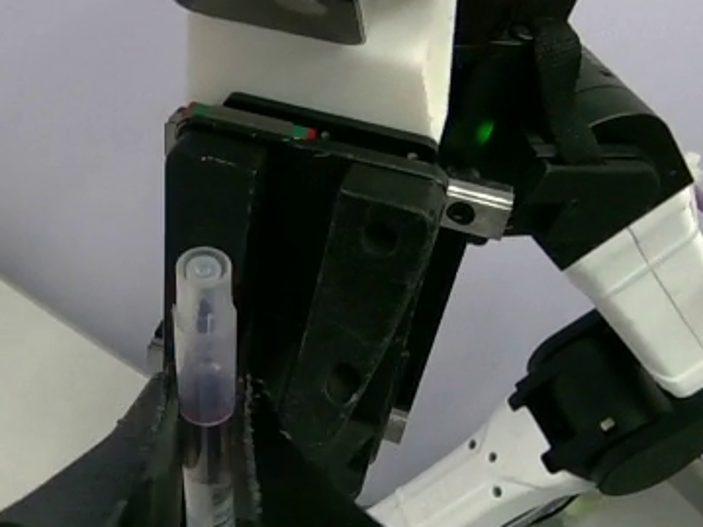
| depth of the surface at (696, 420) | 432 mm |
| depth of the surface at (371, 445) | 211 mm |
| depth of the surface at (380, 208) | 158 mm |
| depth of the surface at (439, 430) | 889 mm |
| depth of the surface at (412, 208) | 157 mm |
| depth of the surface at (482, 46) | 245 mm |
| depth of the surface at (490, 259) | 786 mm |
